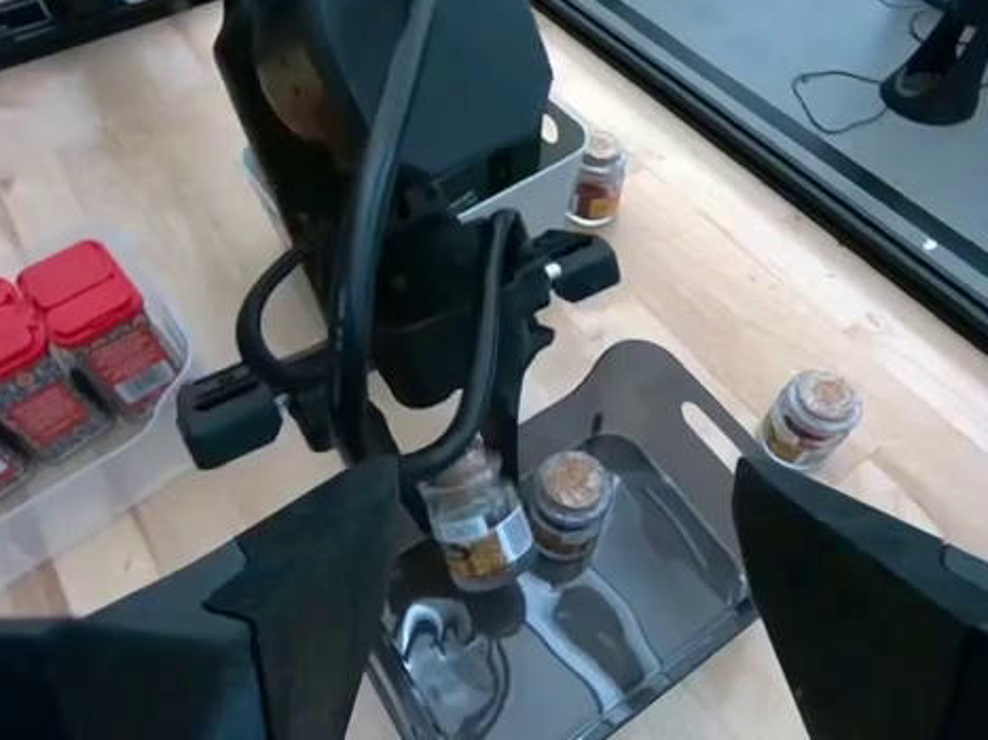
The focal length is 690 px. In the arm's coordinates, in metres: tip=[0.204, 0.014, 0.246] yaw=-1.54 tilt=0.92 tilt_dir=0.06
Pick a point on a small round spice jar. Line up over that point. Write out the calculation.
Small round spice jar: pixel (574, 483)
Spot straight below the gripper: (547, 691)
Gap right in the image ≈ 0.016 m
Gap up in the image ≈ 0.084 m
Image right, in the arm's axes = (cos(yaw), sin(yaw)) = (cos(-1.54), sin(-1.54)) = (0.031, -1.000)
Image up, in the arm's axes = (-sin(yaw), cos(yaw)) = (1.000, 0.031)
Move = gap right × image right + gap up × image up = 0.016 × (0.031, -1.000) + 0.084 × (1.000, 0.031) = (0.084, -0.013) m
New position = tip + move = (0.204, 0.014) + (0.084, -0.013) = (0.288, 0.001) m
Distance to move = √(0.084² + (-0.013)²) = 0.085 m
Lined up to begin with (within 0.02 m)? 0.085 ≥ 0.02, so no
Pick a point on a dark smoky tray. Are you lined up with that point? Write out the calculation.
Dark smoky tray: pixel (532, 662)
Spot straight below the gripper: (547, 691)
Gap right in the image ≈ -0.007 m
Gap up in the image ≈ 0.013 m
Image right, in the arm's axes = (cos(yaw), sin(yaw)) = (cos(-1.54), sin(-1.54)) = (0.031, -1.000)
Image up, in the arm's axes = (-sin(yaw), cos(yaw)) = (1.000, 0.031)
Move = gap right × image right + gap up × image up = -0.007 × (0.031, -1.000) + 0.013 × (1.000, 0.031) = (0.013, 0.007) m
New position = tip + move = (0.204, 0.014) + (0.013, 0.007) = (0.217, 0.021) m
Distance to move = √(0.013² + 0.007²) = 0.015 m
Lined up (within 0.02 m)? 0.015 < 0.02, so yes
